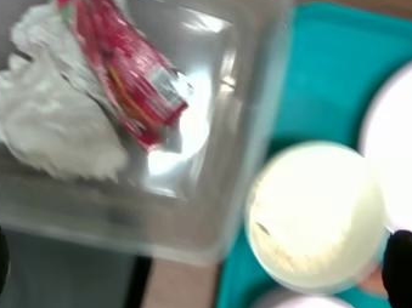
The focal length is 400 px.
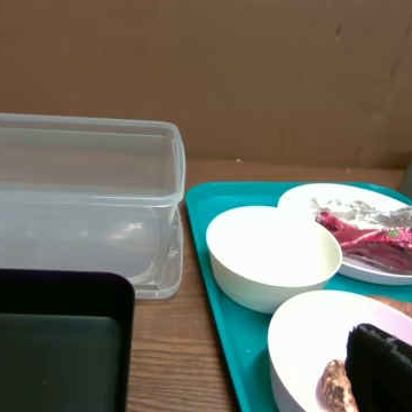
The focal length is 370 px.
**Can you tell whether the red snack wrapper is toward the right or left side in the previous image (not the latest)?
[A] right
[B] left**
[B] left

